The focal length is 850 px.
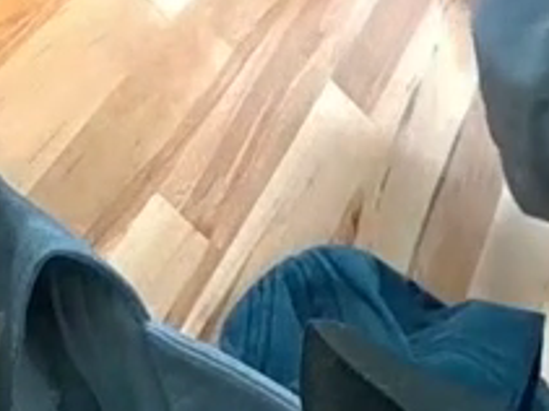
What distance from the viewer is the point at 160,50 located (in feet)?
1.368

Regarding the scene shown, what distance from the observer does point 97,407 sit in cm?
28.3

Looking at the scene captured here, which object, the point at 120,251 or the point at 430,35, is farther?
the point at 430,35

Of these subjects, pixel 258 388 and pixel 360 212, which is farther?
pixel 360 212

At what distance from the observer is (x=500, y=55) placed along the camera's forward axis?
41.3 centimetres

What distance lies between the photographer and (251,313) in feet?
1.250

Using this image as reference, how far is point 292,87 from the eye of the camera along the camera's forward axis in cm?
46.9

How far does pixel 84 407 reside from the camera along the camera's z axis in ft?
0.932

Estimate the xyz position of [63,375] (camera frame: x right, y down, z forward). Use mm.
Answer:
(-72, 59, 281)

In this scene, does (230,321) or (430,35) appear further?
(430,35)

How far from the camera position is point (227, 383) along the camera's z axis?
281mm

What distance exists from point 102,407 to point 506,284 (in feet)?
0.998

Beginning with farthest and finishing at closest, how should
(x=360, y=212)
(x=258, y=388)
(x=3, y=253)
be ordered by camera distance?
(x=360, y=212), (x=258, y=388), (x=3, y=253)

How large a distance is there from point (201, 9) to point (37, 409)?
0.247m

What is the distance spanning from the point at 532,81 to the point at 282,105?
0.400 feet

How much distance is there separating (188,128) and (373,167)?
0.122 metres

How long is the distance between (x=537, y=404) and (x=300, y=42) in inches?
8.82

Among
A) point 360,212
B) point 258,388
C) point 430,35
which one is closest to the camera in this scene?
point 258,388

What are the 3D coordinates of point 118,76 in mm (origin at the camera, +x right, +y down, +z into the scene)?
(-74, -61, 393)

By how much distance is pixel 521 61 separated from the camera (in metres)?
0.405

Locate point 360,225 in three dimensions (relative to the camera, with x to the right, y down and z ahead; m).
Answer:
(0.042, 0.010, 0.462)

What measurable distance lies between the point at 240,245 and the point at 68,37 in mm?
127

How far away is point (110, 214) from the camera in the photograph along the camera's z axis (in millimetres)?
362
